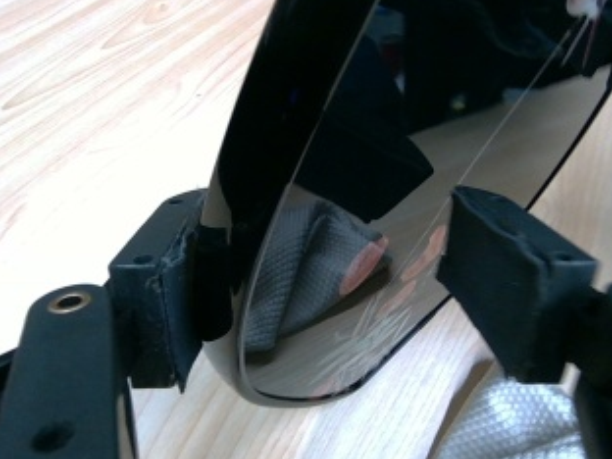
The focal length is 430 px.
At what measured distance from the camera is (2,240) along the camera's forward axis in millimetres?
203

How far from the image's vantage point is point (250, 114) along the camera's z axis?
0.220 ft

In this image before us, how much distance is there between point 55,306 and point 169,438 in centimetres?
12.4

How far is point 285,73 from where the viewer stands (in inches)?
2.45

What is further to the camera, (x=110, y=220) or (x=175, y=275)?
(x=110, y=220)

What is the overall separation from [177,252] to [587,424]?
2.90 inches

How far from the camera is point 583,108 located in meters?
0.159

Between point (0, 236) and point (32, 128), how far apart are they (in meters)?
0.071

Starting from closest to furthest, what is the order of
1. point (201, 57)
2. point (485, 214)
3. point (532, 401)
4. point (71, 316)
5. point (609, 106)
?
point (71, 316), point (485, 214), point (532, 401), point (201, 57), point (609, 106)

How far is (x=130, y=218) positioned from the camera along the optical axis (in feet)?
0.719

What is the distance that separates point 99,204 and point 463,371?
0.661ft

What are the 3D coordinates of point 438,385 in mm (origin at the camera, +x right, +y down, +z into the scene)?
(61, 72, 197)

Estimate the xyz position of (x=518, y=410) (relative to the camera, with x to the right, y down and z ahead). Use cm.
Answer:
(9.0, 7.7, 18.0)

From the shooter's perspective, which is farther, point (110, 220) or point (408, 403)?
point (110, 220)

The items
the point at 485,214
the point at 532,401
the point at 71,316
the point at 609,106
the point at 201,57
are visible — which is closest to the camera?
the point at 71,316

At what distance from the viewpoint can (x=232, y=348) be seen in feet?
0.300

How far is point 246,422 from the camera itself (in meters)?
0.178

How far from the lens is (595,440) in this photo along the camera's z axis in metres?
0.064

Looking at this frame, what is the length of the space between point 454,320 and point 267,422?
10.4 cm

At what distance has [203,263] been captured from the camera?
8.2 centimetres

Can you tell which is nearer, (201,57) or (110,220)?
(110,220)

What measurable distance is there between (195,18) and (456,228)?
29.1 centimetres

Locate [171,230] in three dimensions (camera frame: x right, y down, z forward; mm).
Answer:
(-27, 0, 84)
